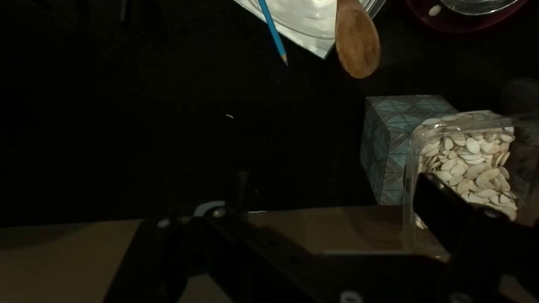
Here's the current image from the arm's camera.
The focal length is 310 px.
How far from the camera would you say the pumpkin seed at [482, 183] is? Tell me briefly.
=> 35.3 centimeters, roughly.
